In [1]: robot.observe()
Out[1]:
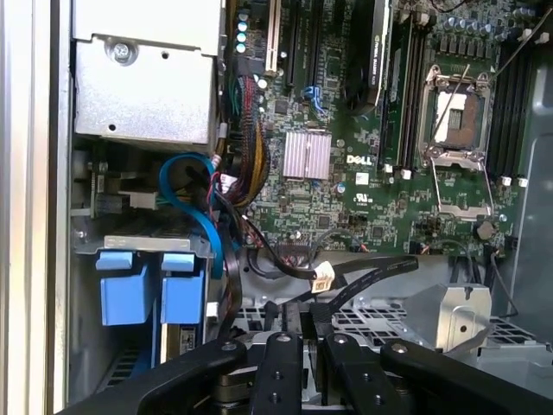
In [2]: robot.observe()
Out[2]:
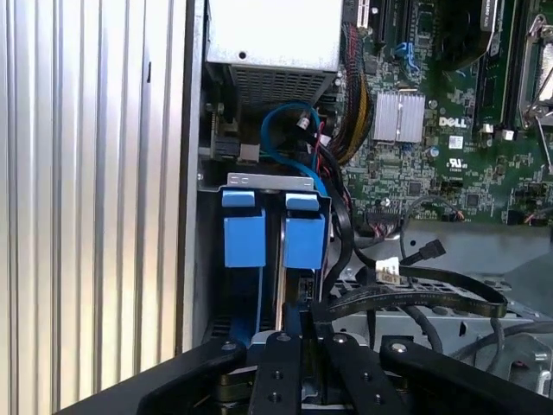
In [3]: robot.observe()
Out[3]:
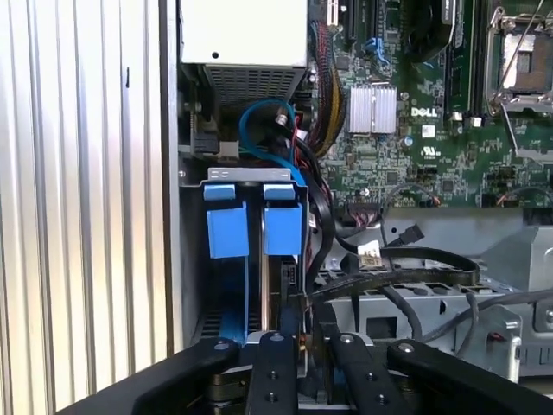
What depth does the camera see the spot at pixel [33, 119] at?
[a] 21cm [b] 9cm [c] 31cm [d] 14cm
[c] 31cm
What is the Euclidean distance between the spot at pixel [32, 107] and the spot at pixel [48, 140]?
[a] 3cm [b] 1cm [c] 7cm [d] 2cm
[a] 3cm
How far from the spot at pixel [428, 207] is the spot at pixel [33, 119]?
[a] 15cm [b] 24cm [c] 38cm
[c] 38cm
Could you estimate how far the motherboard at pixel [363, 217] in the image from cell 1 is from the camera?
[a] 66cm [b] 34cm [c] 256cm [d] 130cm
[b] 34cm
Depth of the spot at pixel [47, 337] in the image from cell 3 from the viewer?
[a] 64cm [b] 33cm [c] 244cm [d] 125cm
[b] 33cm
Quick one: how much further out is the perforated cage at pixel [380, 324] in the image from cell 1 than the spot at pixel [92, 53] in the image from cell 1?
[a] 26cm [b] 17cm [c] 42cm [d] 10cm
[b] 17cm
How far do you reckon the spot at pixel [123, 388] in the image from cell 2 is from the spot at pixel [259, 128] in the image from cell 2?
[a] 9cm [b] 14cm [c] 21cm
[c] 21cm
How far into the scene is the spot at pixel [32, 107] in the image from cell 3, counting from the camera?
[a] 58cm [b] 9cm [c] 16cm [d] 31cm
[d] 31cm
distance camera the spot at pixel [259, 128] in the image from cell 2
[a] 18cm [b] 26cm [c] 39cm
[b] 26cm
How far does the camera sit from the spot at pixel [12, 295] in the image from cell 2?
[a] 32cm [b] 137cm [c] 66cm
[a] 32cm
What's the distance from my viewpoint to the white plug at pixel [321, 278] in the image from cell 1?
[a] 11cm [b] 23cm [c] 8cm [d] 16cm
[b] 23cm
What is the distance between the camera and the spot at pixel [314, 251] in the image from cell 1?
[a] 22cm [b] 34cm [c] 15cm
[b] 34cm
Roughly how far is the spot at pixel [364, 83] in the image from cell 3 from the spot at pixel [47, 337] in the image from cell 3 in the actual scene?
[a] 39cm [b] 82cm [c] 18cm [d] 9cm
[a] 39cm
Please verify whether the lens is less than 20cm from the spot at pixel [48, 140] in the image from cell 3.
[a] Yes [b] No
[b] No
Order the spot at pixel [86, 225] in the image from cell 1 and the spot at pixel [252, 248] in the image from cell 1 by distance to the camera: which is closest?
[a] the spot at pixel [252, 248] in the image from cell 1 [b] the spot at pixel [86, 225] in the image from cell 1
[b] the spot at pixel [86, 225] in the image from cell 1
